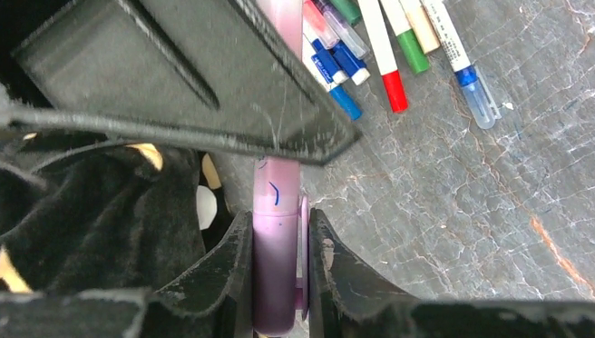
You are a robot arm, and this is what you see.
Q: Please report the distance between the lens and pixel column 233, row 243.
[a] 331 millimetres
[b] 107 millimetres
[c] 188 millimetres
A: b
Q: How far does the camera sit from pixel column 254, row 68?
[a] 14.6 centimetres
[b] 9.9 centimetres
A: b
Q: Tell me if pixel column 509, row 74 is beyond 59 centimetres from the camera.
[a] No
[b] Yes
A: a
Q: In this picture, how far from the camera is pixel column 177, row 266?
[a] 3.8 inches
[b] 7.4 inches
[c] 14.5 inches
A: c
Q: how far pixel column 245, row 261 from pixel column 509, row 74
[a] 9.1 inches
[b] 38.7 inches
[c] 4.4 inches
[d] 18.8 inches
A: a
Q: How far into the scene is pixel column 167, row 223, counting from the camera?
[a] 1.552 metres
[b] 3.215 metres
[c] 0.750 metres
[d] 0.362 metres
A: d
